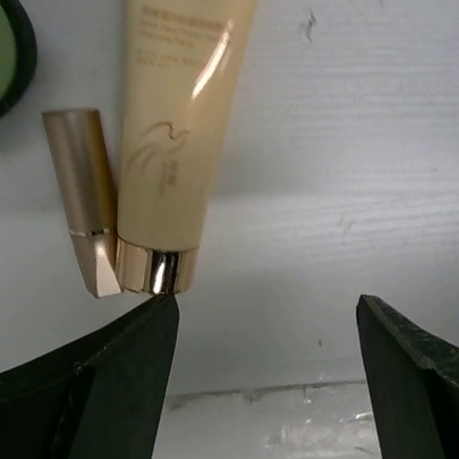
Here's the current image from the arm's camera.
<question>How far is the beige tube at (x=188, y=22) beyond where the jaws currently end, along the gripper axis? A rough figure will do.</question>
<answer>Around 0.08 meters forward.</answer>
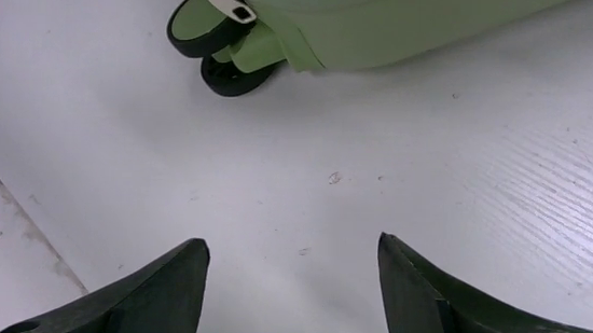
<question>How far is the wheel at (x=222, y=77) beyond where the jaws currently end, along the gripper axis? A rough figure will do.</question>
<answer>Around 0.15 meters forward.</answer>
